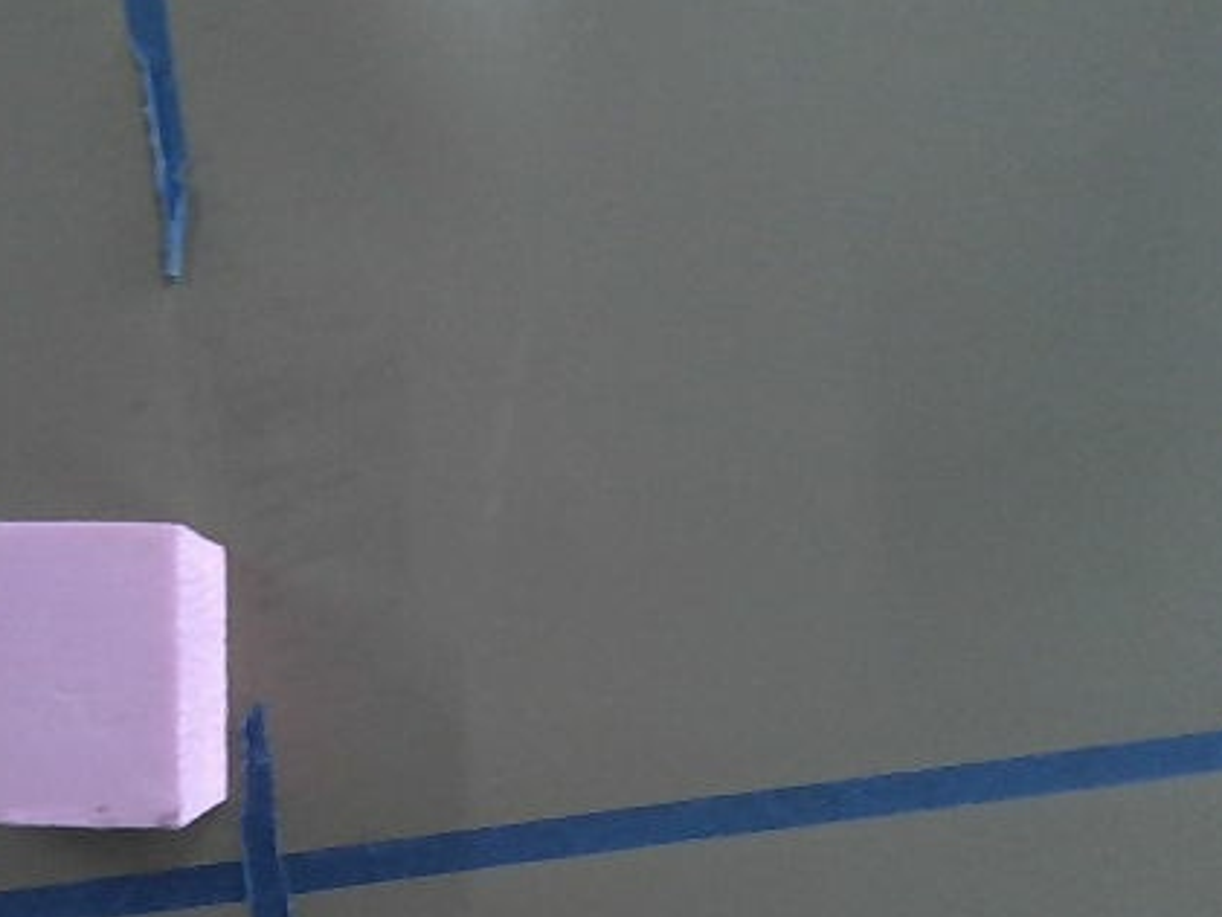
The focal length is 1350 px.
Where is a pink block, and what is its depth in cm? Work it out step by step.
Position in the image: (42, 660)
Edges: (43, 523), (43, 822)
Size in the image = 822 - 523 = 299 px
Actual size ~ 5.7 cm
Depth = focal length * actual size / size in the image = 1350 * 5.7 / 299 = 25.7 cm
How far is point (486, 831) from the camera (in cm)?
31.7
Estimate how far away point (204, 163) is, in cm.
32.2
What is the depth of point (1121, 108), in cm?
32.5
